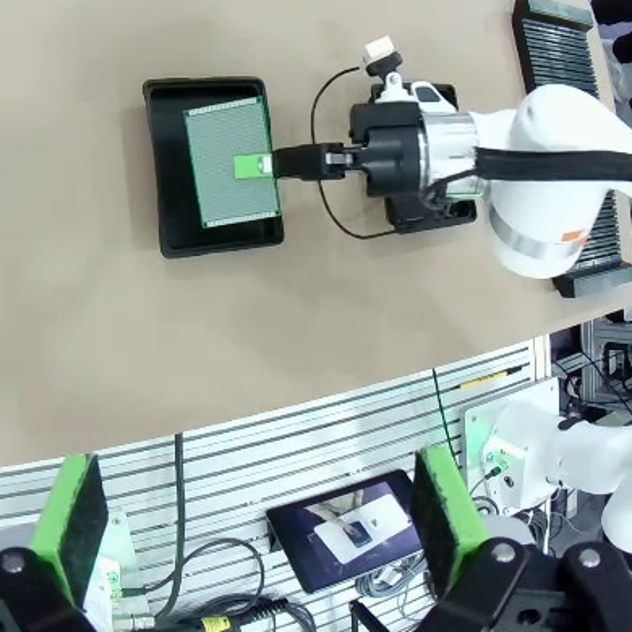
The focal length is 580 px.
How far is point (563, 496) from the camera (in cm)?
214.3
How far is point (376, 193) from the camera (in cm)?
54.2
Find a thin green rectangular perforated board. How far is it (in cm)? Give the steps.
Pixel: (230, 130)
Endpoints: (223, 104), (242, 220)
Apparent size = sqrt((242 - 223)^2 + (220 - 104)^2) = 118 px
Real size ≈ 11.8 cm
Distance = focal length * real size / apparent size = 580 * 11.8 / 118 = 58.0 cm
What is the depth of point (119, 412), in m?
0.610
